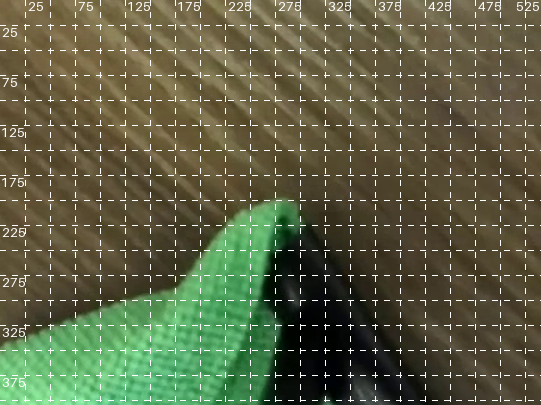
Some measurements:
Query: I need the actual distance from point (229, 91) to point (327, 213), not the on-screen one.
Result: 2.8 cm
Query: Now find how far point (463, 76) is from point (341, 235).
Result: 3.7 cm
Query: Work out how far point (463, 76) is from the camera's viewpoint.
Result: 15.1 cm
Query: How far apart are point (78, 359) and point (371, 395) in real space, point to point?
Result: 5.4 cm
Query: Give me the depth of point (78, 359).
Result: 16.1 cm
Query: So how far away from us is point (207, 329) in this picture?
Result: 15.2 cm
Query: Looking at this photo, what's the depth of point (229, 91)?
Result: 16.0 cm
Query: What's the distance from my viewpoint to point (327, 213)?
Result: 16.0 cm
